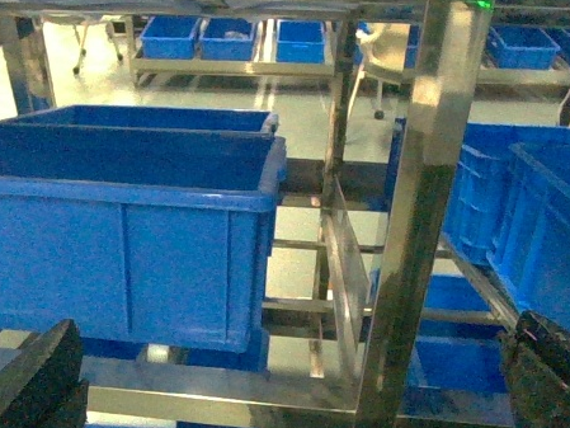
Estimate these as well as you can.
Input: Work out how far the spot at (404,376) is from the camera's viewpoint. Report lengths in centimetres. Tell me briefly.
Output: 43.2 centimeters.
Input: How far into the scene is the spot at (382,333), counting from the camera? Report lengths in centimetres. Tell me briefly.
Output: Roughly 41.1 centimeters.
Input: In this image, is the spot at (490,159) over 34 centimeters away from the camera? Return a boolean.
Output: true
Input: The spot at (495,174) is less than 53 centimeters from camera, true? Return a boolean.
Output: false
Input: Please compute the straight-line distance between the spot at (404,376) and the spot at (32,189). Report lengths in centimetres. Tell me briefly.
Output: Just about 36.3 centimeters.
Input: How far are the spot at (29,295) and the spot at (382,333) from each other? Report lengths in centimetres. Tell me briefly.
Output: I get 34.6 centimeters.
